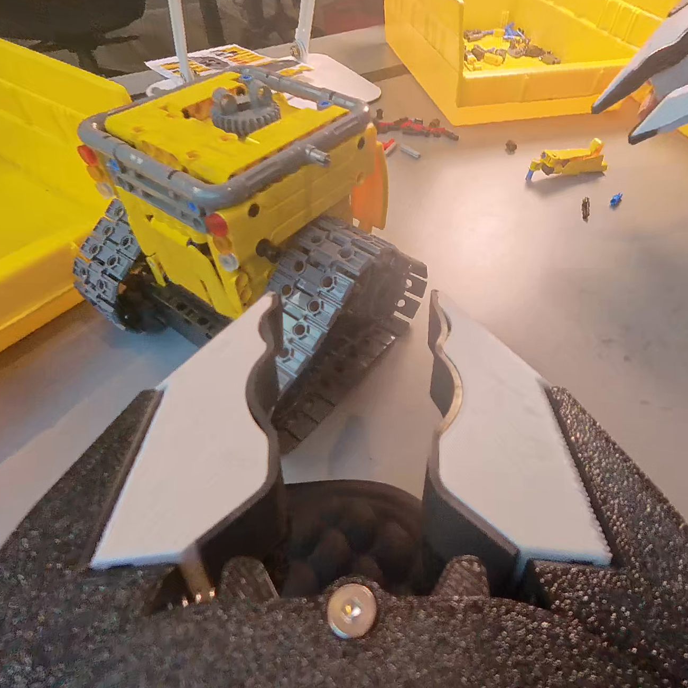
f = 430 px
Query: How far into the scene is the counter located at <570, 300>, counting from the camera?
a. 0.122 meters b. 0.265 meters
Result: b.
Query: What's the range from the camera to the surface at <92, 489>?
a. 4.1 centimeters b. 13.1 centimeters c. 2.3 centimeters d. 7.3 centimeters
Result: d.
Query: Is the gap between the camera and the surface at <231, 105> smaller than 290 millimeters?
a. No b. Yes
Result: b.
